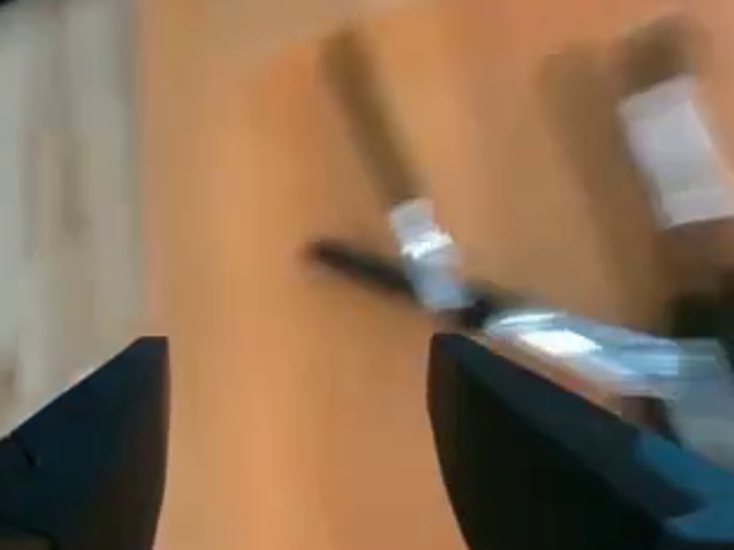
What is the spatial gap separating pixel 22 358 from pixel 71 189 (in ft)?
0.265

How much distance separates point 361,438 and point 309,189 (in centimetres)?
9.5

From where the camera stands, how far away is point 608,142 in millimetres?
260

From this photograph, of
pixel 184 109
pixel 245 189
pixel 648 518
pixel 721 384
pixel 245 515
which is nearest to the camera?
pixel 648 518

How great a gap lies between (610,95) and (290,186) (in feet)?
0.379

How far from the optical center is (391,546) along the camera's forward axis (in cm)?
25.0

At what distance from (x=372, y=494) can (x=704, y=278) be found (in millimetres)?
119

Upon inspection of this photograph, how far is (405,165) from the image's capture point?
283mm

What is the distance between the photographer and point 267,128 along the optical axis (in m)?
0.306

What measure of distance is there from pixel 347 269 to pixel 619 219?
0.292 feet

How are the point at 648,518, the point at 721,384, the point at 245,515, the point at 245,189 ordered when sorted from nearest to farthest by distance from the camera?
the point at 648,518 < the point at 721,384 < the point at 245,515 < the point at 245,189

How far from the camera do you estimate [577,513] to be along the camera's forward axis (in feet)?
0.245

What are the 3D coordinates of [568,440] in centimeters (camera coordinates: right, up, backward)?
(1.9, -1.6, -7.8)

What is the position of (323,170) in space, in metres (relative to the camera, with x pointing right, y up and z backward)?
(-0.018, 0.040, -0.293)

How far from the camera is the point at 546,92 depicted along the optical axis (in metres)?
0.273

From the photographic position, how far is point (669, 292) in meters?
0.238

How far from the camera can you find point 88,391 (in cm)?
8.1

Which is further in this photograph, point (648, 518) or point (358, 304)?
point (358, 304)

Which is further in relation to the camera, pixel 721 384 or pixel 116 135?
pixel 116 135

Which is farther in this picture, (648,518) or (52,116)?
(52,116)

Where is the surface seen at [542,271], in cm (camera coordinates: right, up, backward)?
(5.4, 0.1, -25.7)

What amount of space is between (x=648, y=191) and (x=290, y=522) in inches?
6.17

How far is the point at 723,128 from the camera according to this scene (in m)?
0.250
